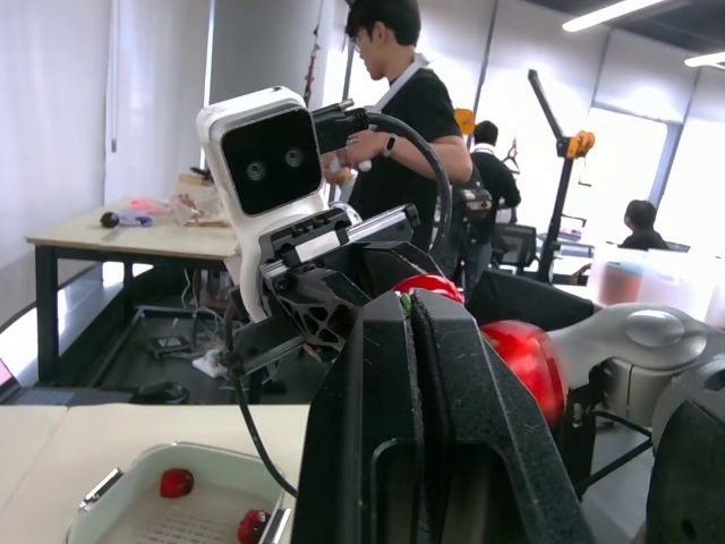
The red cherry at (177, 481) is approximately 1.1 in in width.
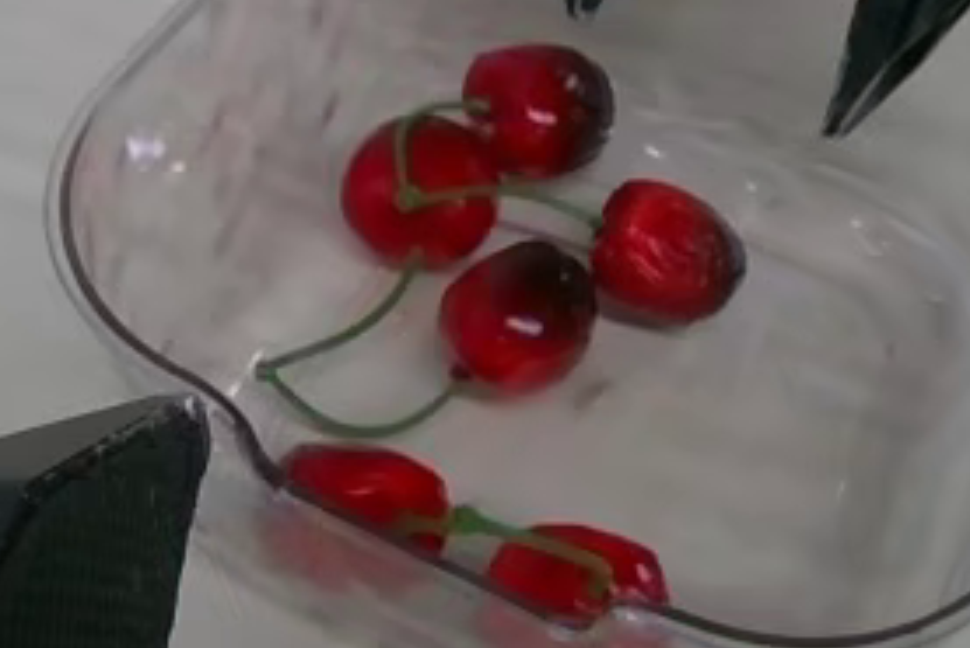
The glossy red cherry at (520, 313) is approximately 1.2 in in width.
